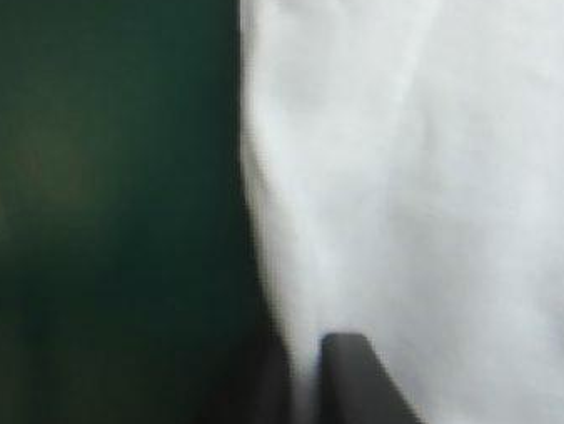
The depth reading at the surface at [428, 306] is 119 millimeters.
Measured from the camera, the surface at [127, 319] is 122 millimeters away.
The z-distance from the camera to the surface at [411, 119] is 114 millimeters.
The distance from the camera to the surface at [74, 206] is 118 millimeters.
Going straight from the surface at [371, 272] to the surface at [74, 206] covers 44 millimeters.
